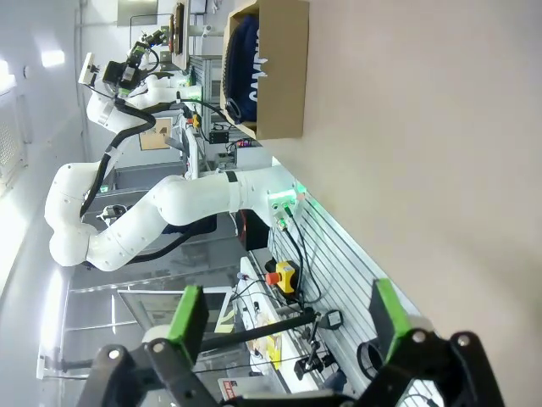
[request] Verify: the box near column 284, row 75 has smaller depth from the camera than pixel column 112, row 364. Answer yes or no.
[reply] No
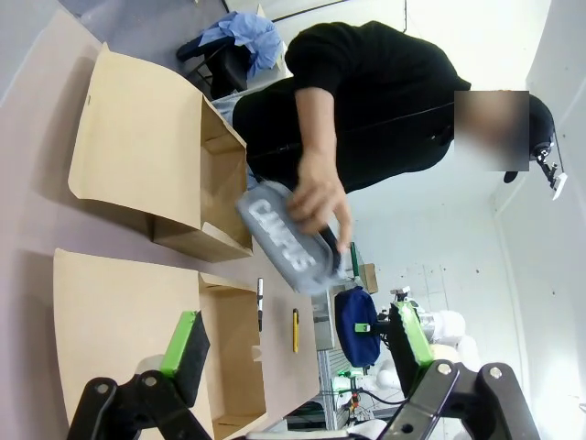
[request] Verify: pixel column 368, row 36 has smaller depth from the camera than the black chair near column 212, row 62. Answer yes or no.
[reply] Yes
